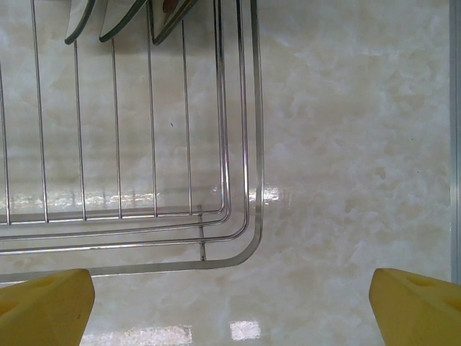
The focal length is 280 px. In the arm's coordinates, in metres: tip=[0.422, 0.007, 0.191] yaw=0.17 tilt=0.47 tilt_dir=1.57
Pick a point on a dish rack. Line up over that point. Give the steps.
Dish rack: at (132, 143)
Spot straight below the gripper: (214, 215)
Error right in the picture ≈ -0.077 m
Error up in the picture ≈ 0.067 m
Picture right, in the arm's axes = (cos(yaw), sin(yaw)) = (cos(0.17), sin(0.17)) = (0.986, 0.169)
Picture up, in the arm's axes = (-sin(yaw), cos(yaw)) = (-0.169, 0.986)
Move = error right × picture right + error up × picture up = -0.077 × (0.986, 0.169) + 0.067 × (-0.169, 0.986) = (-0.087, 0.053) m
Goal = tip + move = (0.422, 0.007) + (-0.087, 0.053) = (0.335, 0.060) m
Length of the move = √((-0.087)² + 0.053²) = 0.102 m
Lined up to begin with (within 0.02 m)? 0.102 ≥ 0.02, so no
